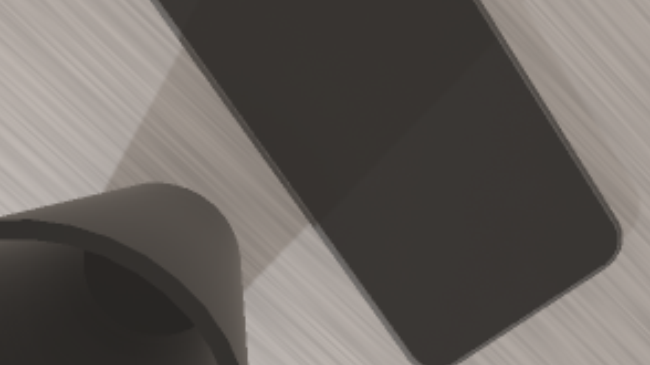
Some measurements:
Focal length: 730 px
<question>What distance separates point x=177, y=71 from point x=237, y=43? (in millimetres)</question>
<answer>21 mm.</answer>
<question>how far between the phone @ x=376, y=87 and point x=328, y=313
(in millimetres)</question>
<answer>67 mm.</answer>
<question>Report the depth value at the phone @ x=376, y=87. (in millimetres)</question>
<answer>198 mm.</answer>
